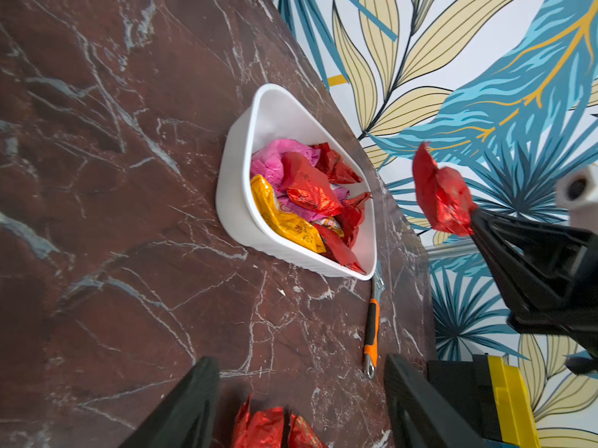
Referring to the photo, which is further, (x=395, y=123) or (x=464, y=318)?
(x=464, y=318)

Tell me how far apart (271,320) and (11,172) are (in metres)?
0.226

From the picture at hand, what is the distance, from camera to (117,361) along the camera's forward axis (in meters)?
0.166

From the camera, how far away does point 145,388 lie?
17.5 cm

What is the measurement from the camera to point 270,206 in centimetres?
22.9

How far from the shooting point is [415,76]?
0.500 m

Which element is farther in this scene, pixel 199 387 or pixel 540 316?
pixel 540 316

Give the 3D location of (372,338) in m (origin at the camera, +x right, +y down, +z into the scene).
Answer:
(0.120, 0.177, 0.412)

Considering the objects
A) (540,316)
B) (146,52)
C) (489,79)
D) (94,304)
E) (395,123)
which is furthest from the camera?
(395,123)

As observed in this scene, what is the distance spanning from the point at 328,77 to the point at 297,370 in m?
0.510

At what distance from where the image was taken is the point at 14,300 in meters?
0.138

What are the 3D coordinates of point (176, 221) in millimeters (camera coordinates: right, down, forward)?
(-105, -2, 216)

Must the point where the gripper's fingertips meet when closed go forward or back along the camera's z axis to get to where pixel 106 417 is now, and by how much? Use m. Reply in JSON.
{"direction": "forward", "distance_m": 0.061}

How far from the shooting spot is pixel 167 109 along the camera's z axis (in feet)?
0.759

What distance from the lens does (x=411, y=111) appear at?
55.4 centimetres

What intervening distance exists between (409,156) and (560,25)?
31.4 cm

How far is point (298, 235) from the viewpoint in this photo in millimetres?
240

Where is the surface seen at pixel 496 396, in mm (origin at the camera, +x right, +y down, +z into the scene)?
(399, 327, 504)

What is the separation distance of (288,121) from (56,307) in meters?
0.255

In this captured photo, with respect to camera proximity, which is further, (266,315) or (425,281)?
(425,281)

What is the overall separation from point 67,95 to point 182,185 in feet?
0.302

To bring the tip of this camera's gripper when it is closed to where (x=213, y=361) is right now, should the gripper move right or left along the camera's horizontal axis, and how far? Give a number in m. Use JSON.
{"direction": "left", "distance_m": 0.032}

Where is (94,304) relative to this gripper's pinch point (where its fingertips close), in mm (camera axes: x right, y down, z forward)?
(-133, -1, 68)

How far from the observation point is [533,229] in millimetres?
196

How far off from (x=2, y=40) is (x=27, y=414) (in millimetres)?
206

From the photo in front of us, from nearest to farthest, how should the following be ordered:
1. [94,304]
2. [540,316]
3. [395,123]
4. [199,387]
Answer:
[199,387] → [94,304] → [540,316] → [395,123]

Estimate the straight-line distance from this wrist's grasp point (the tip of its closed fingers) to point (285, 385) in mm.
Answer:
206
